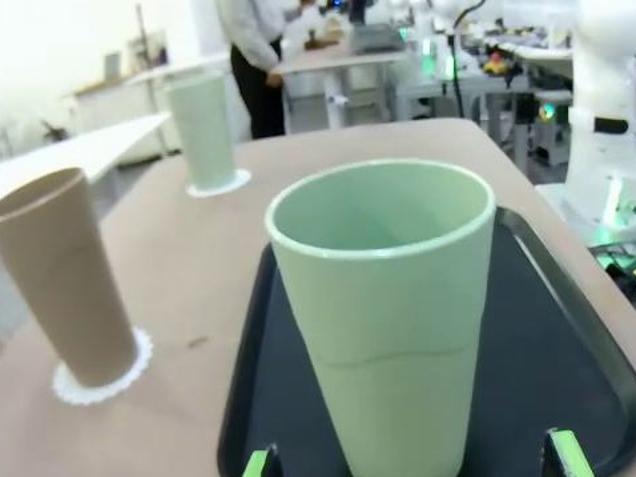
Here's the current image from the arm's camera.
1. Suppose the camera were aimed squarely at the pale mint green tapered tumbler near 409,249. Which way, right or left, should it pan to center the brown cup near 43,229?
left
2. From the camera's view, which of left or right makes the statement 'the pale mint green tapered tumbler lies to the ___ of the brown cup' true?
right
3. Does the part of the tray near 551,369 lie within pixel columns width / 2 to width?
yes
4. Suppose a cable pulls the pale mint green tapered tumbler and the brown cup toward the lens at the same speed. Does the brown cup arrive first?
no
5. With equal real widths, which would appear narrower in the image: the pale mint green tapered tumbler or the brown cup?
the brown cup
